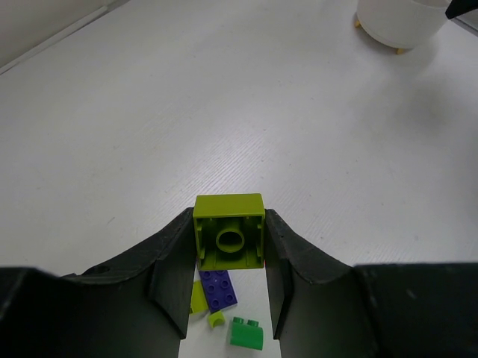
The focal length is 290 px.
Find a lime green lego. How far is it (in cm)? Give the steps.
Position in the image: (228, 220)
Edges: (228, 194), (231, 269)
Size in the image = √((231 - 228)² + (269 - 194)²) = 75 px
Physical size ≈ 3.6 cm
Depth = focal length · physical size / size in the image = 290 · 3.6 / 75 = 13.9 cm
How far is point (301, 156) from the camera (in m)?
0.413
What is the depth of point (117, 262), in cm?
8.0
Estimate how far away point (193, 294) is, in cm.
31.0
